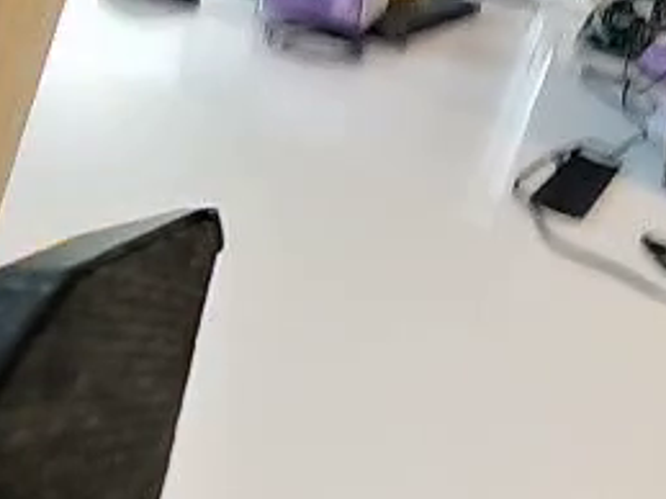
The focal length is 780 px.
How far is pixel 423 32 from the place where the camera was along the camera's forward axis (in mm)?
838

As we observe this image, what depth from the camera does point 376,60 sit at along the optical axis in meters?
0.73

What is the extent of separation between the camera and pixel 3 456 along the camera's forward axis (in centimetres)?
6.9

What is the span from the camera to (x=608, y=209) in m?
0.54

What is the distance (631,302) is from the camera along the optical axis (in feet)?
1.47

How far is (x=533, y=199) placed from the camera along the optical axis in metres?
0.53

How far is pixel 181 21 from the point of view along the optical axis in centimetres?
72.8
